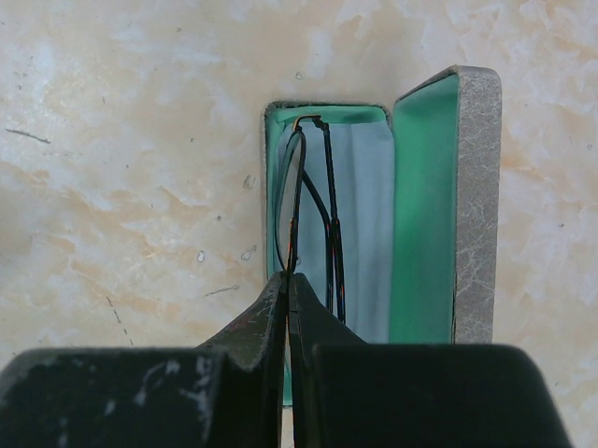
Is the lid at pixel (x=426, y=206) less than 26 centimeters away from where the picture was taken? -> yes
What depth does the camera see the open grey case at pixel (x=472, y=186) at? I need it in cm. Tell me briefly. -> The open grey case at pixel (x=472, y=186) has a depth from the camera of 12.5 centimeters.
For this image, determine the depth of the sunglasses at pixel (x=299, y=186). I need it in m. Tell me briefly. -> In camera coordinates, the sunglasses at pixel (x=299, y=186) has a depth of 0.175 meters.
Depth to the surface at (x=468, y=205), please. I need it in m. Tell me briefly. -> Looking through the camera, the surface at (x=468, y=205) is about 0.126 meters away.
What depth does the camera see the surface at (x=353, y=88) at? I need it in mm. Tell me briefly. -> The surface at (x=353, y=88) is at a depth of 198 millimeters.
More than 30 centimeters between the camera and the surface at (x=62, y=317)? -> no
